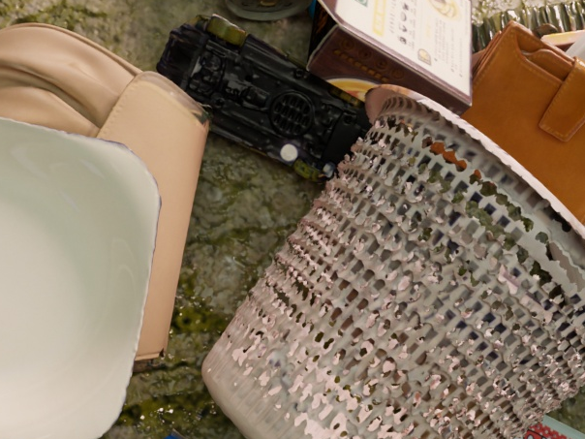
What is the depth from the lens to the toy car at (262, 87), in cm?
59.0
